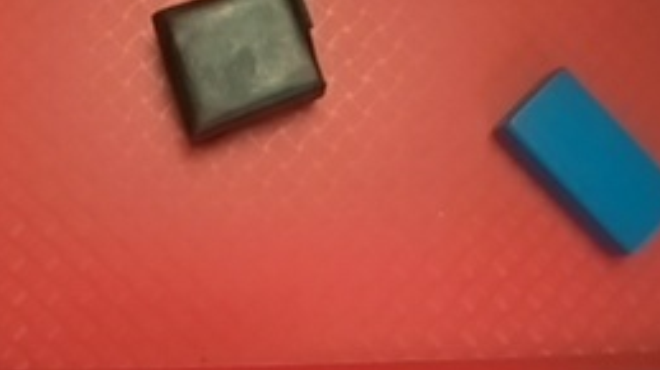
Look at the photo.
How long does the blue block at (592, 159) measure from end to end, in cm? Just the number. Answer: 6.2
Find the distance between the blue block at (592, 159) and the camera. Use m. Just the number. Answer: 0.271
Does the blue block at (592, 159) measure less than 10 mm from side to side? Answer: No
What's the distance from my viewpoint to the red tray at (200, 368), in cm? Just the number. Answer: 27.5
